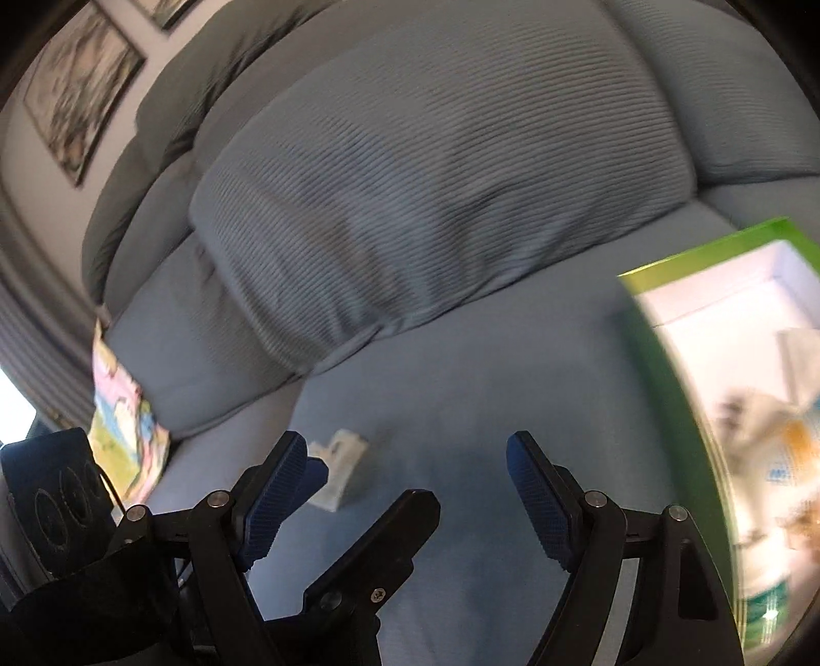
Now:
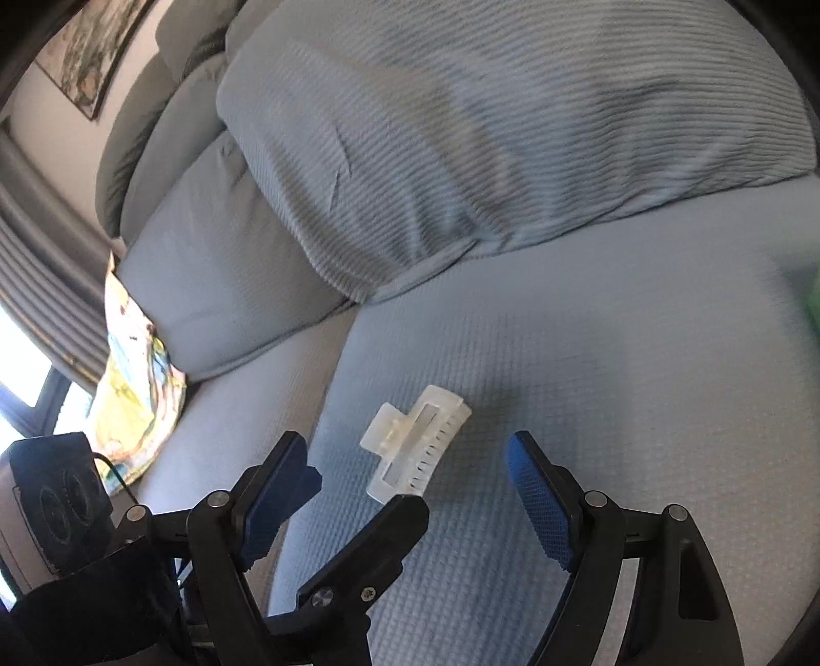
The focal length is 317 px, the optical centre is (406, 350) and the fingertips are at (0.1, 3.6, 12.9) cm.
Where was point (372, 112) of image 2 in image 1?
[298, 243]
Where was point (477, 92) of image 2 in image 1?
[366, 223]
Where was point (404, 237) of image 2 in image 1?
[329, 328]
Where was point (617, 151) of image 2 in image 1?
[467, 251]
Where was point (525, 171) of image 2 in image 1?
[403, 276]
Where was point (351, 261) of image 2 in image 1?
[295, 344]
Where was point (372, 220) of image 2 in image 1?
[305, 316]
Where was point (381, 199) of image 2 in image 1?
[310, 302]
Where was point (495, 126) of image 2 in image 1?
[380, 246]
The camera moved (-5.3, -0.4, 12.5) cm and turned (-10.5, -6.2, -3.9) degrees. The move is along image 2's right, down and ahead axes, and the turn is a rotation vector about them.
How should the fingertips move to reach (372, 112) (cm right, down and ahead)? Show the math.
Match in image 1: (298, 243)
Lens distortion: too large to triangulate
Depth by eye: about 20.6 cm
Right of the camera: about -2.9 cm
Down from the camera: about -19.7 cm
From the fingertips = (right, down, depth) - fingertips = (-2.9, -19.7, 20.6) - (0.1, 3.6, 12.9) = (-3.0, -23.3, 7.7) cm
Between the fingers? no
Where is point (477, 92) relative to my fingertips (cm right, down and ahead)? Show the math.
Match in image 1: (366, 223)
Lens distortion: too large to triangulate
Depth by eye: about 17.8 cm
Right of the camera: about 5.4 cm
Down from the camera: about -19.7 cm
From the fingertips = (right, down, depth) - fingertips = (5.4, -19.7, 17.8) - (0.1, 3.6, 12.9) = (5.3, -23.3, 4.9) cm
Between the fingers? no
